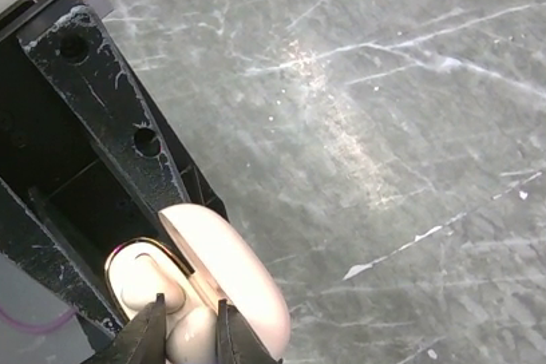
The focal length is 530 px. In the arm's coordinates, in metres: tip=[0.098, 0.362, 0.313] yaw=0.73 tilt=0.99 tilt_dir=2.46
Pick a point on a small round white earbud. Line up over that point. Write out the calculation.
Small round white earbud: pixel (147, 280)
Going straight down, the gripper lands at: (190, 315)
Offset right in the picture ≈ -0.013 m
Offset up in the picture ≈ 0.010 m
Picture right, in the arm's axes = (cos(yaw), sin(yaw)) = (cos(0.73), sin(0.73)) = (0.745, 0.667)
Picture up, in the arm's axes = (-sin(yaw), cos(yaw)) = (-0.667, 0.745)
Move = offset right · picture right + offset up · picture up = -0.013 · (0.745, 0.667) + 0.010 · (-0.667, 0.745) = (-0.016, -0.001) m
Target = tip + move = (0.098, 0.362) + (-0.016, -0.001) = (0.082, 0.361) m
Length of the move = √((-0.016)² + (-0.001)²) = 0.016 m
Lined up before the move (within 0.02 m)? 0.016 < 0.02, so yes
